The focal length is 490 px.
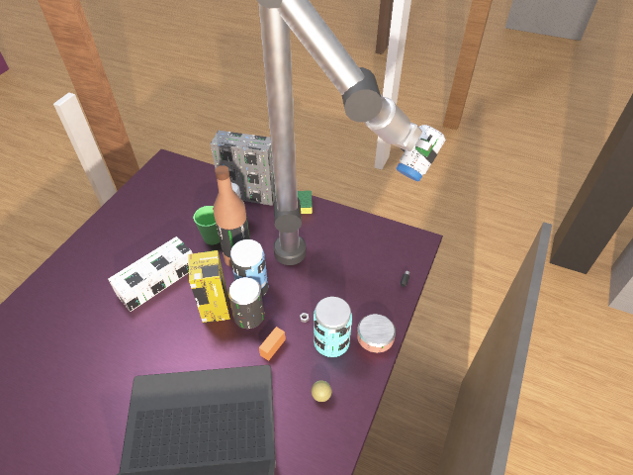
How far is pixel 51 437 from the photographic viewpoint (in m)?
0.967

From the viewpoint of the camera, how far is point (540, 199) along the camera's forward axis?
8.119ft

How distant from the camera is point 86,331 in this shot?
3.710 ft

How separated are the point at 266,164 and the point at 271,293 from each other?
0.346 meters

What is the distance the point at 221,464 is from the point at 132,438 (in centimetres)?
19.2

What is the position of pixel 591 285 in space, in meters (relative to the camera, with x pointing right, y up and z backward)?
(1.170, -0.204, -2.127)

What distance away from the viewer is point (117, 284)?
1135 mm

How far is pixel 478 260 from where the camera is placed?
221.5 cm

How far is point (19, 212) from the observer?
7.937ft

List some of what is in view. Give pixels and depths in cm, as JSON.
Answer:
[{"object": "can", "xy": [246, 302], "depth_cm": 105.7}, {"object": "box", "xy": [246, 164], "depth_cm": 131.1}, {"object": "laptop", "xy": [201, 424], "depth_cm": 97.7}]

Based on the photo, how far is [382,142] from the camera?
2.491 meters

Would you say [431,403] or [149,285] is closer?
[149,285]

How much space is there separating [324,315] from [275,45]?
531 millimetres

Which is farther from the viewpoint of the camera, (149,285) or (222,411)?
(149,285)

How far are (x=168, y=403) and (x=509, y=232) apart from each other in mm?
1836

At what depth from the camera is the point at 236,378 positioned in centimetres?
104.3

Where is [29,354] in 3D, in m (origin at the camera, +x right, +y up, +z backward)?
(-0.661, -0.269, -1.089)

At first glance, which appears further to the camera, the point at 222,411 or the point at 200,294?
the point at 200,294
